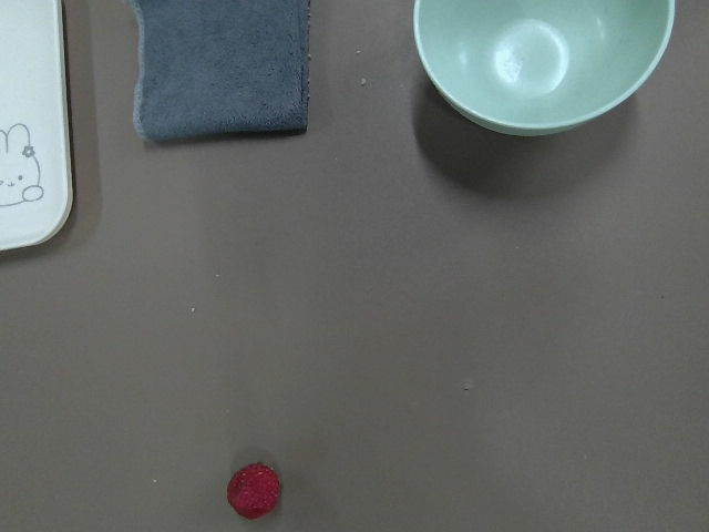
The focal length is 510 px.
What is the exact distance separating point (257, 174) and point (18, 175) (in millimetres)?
189

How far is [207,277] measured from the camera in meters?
0.352

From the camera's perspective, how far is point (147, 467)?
0.345m

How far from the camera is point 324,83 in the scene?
35.2 cm

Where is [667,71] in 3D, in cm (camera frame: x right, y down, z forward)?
(19.1, -11.8, 31.1)

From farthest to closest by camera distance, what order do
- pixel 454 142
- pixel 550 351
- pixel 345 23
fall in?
1. pixel 345 23
2. pixel 454 142
3. pixel 550 351

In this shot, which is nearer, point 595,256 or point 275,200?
point 595,256

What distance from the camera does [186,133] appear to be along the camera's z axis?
14.05 inches

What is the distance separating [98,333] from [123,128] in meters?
0.150

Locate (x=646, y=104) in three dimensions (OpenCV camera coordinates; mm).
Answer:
(178, -97, 311)

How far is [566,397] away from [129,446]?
0.943ft

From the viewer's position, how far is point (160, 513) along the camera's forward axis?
34.0 centimetres

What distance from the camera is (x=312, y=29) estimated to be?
0.357 metres

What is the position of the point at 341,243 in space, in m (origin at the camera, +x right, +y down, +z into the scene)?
(-0.009, -0.014, 0.337)

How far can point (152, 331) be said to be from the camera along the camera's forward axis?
1.164 feet

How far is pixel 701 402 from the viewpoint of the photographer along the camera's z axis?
0.291 m

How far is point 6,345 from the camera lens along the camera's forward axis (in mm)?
374

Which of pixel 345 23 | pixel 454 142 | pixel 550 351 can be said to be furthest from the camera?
pixel 345 23

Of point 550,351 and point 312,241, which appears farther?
point 312,241

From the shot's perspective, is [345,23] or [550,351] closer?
[550,351]

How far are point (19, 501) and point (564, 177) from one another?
1.413ft

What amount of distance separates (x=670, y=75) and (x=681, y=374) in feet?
0.587

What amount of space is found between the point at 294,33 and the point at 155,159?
5.20 inches
